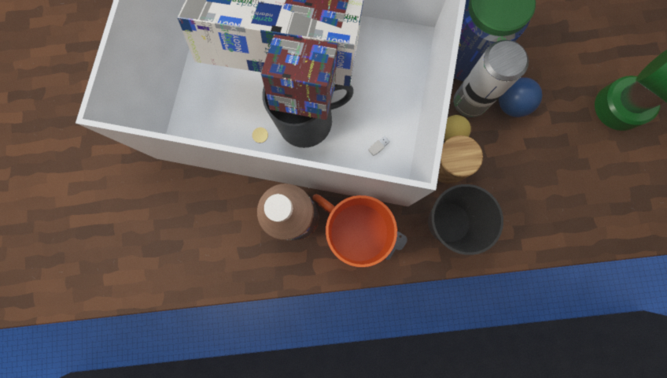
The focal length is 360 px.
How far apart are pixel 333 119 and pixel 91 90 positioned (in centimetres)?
31.4

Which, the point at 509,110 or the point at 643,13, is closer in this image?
the point at 509,110

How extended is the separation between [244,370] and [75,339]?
629mm

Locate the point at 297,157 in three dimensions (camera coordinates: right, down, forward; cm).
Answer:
(-5.5, -4.9, 55.3)

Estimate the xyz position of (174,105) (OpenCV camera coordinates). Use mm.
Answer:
(-256, -135, 574)

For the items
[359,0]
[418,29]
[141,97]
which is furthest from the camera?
[418,29]

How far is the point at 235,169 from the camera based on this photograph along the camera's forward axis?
512 millimetres

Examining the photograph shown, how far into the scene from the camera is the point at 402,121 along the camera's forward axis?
55.5 cm

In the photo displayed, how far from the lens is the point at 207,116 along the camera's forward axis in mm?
569

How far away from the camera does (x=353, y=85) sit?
56.7cm

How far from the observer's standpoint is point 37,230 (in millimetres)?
555

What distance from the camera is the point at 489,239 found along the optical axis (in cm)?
45.6

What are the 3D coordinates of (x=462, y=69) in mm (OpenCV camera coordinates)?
(190, -176, 529)

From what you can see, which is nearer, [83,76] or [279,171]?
[279,171]

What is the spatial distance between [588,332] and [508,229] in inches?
26.96

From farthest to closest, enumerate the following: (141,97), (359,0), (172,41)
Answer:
(172,41)
(141,97)
(359,0)

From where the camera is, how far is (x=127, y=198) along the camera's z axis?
55.7cm

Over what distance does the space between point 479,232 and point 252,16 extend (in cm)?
39.6

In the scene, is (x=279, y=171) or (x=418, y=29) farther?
(x=418, y=29)

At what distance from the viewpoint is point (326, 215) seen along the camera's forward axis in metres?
0.541

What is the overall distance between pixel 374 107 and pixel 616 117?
1.143 ft

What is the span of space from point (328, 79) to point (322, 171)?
0.317 ft

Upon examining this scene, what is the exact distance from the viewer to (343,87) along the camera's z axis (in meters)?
0.475
